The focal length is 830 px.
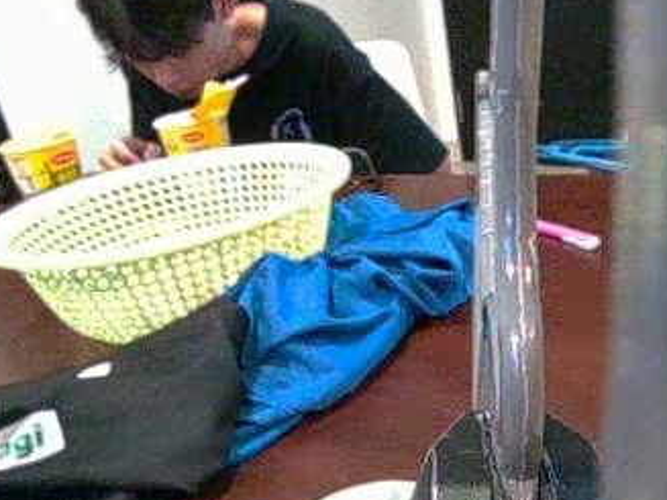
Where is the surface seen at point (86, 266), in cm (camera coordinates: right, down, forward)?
(-17.2, 1.3, 60.7)

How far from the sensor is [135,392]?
0.495m

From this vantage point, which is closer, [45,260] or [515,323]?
[515,323]

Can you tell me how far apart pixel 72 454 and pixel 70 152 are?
2.139 ft

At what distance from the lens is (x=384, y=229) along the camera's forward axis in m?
0.731

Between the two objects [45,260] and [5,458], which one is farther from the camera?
[45,260]

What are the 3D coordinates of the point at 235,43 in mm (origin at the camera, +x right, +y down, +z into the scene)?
(-136, -292, 1237)

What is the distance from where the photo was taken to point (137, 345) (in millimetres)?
543

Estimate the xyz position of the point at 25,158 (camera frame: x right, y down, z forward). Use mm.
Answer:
(-354, -104, 1022)

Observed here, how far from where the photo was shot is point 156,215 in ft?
2.808

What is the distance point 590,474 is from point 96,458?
1.393 feet

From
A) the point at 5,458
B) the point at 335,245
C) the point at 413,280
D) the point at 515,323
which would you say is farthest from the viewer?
the point at 335,245

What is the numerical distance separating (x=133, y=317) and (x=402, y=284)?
0.207 metres

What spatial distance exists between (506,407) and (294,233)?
0.576 m

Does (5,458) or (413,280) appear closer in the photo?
(5,458)

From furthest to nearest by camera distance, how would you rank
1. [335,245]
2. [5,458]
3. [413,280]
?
[335,245]
[413,280]
[5,458]

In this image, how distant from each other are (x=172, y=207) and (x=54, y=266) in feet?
0.834

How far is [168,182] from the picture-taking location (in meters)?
0.874

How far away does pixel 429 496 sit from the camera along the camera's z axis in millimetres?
83

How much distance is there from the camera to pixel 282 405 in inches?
20.19

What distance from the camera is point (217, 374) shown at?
19.69 inches

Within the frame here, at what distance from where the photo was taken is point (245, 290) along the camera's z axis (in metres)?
0.585

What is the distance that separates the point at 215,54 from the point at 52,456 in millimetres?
833
